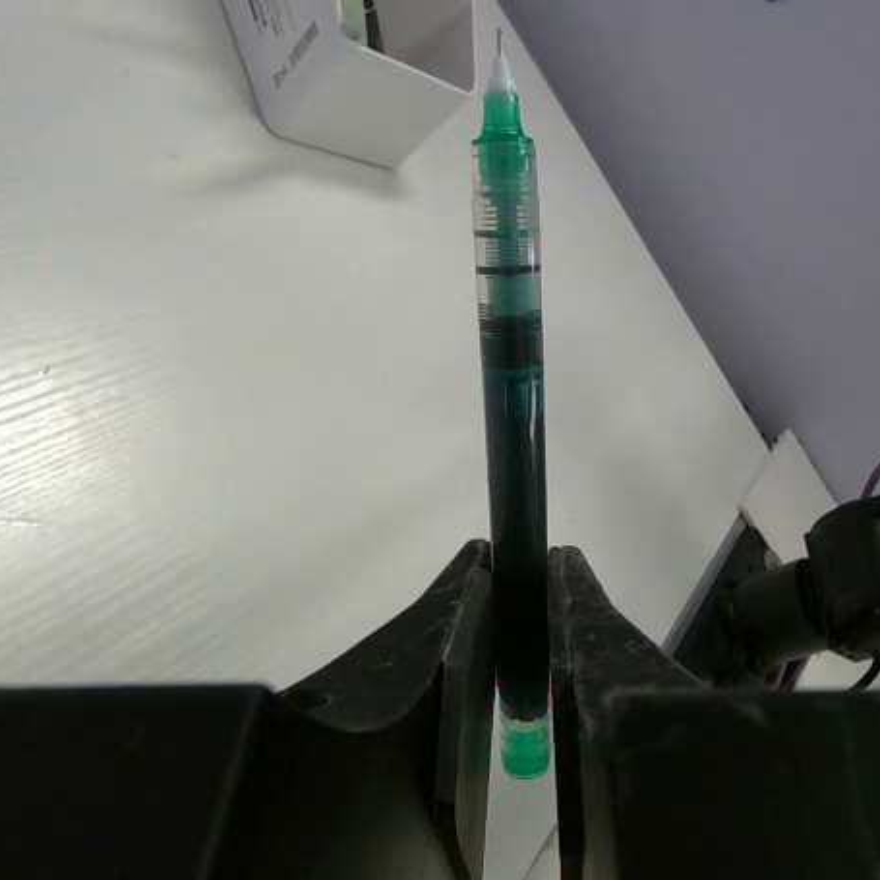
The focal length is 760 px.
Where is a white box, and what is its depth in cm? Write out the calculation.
Location: (343, 97)
Endpoints: (252, 84), (474, 84)
Span in pixels = 474 - 252 = 222 px
True span ≈ 11.6 cm
Distance = focal length × true span / span in pixels = 760 × 11.6 / 222 = 39.7 cm
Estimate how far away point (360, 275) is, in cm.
39.7
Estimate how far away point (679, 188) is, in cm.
72.2
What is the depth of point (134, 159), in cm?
32.2
